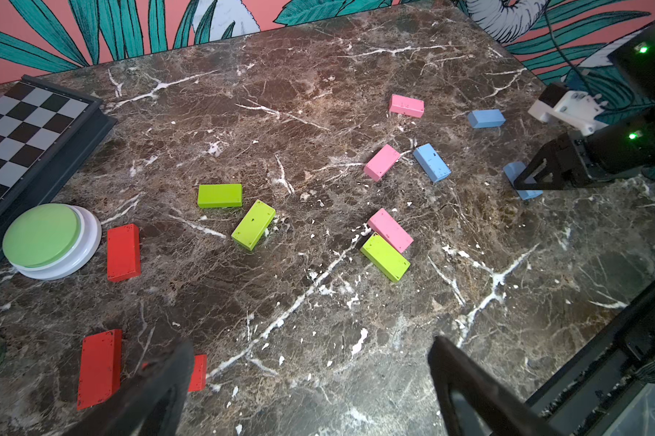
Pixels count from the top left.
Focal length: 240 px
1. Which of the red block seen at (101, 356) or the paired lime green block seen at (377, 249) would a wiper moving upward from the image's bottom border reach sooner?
The red block
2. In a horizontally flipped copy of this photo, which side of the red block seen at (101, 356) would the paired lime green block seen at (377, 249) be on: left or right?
Left
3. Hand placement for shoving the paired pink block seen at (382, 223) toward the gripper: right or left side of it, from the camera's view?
Right
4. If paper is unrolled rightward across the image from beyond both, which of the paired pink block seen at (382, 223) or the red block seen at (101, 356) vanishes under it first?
The red block
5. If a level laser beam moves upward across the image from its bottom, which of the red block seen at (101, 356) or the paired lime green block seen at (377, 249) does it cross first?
The red block
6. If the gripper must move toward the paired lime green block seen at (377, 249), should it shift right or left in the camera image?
Right
